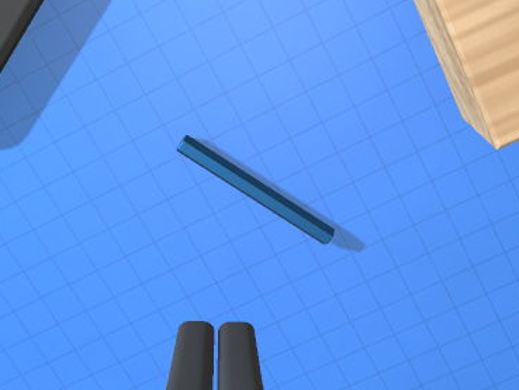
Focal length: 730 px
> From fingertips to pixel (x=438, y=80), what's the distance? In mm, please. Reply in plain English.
The distance separating pixel (x=438, y=80) from the fingertips is 96 mm.
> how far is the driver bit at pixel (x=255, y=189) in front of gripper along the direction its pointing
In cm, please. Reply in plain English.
For the fingertips to be even with the driver bit at pixel (x=255, y=189), the arm must advance 6.5 cm.
